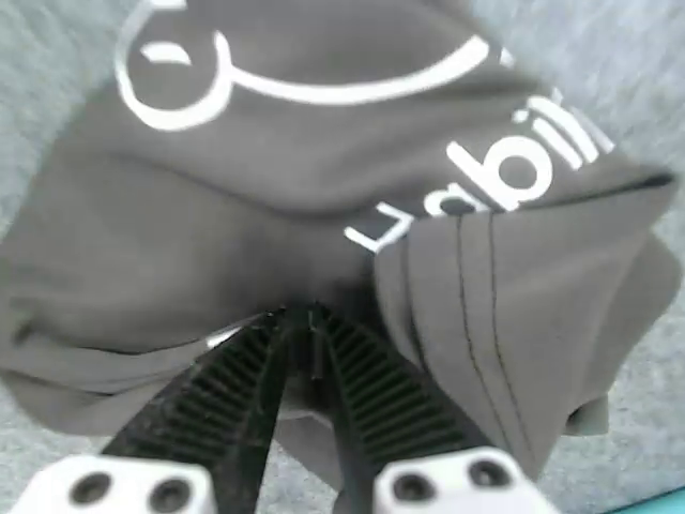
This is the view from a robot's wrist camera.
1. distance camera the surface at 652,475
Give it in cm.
18.6 cm
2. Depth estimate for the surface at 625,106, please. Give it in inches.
4.8 in
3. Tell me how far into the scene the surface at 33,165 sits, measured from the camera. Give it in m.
0.134 m
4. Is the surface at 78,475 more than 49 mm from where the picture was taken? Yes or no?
yes
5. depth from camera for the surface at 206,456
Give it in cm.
8.1 cm
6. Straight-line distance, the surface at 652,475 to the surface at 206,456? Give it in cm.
18.4 cm
